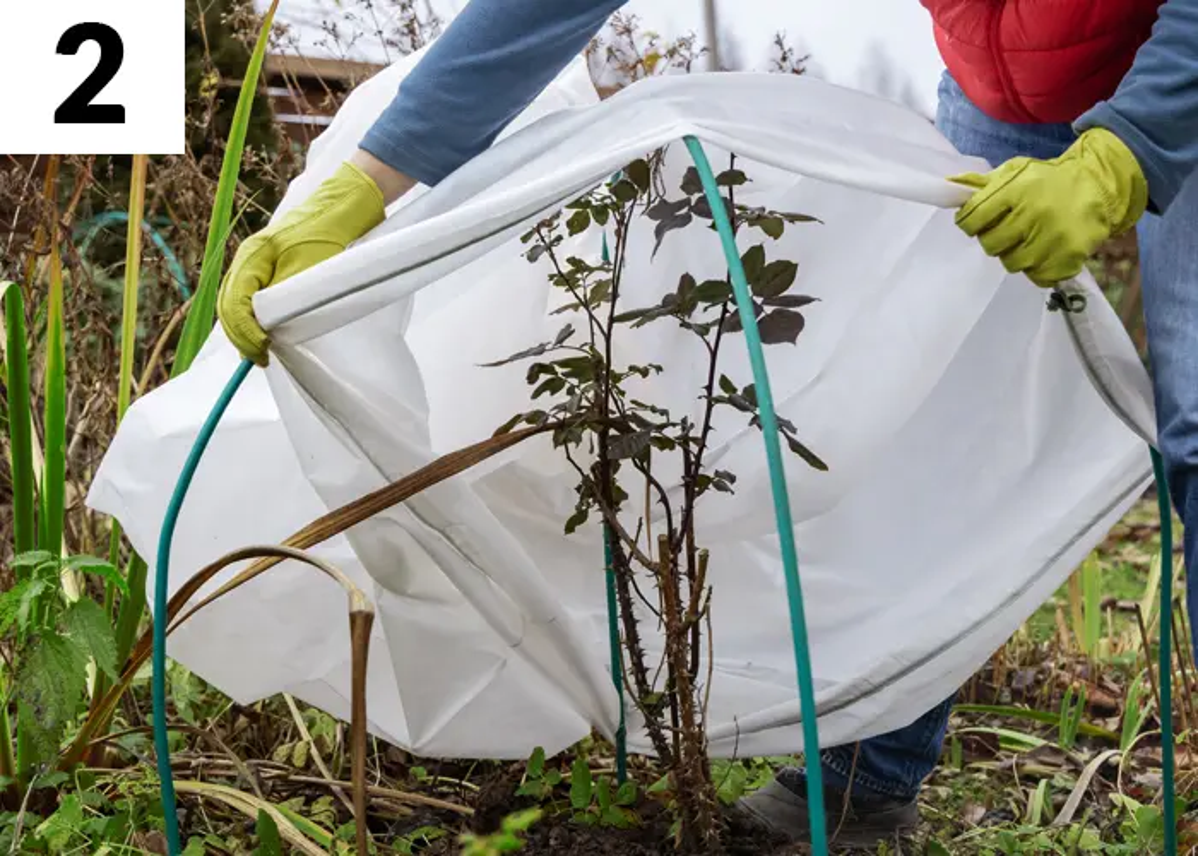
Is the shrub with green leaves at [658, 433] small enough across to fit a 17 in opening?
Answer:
yes
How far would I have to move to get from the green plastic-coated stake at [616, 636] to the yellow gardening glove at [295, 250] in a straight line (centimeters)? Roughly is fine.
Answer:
around 52 cm
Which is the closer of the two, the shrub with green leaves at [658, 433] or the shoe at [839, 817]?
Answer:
the shrub with green leaves
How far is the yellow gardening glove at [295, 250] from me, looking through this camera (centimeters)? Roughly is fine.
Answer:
around 178 cm
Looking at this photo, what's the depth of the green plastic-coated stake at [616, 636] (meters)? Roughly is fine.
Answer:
around 2.01 m
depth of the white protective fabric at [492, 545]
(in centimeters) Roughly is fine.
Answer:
around 185 cm
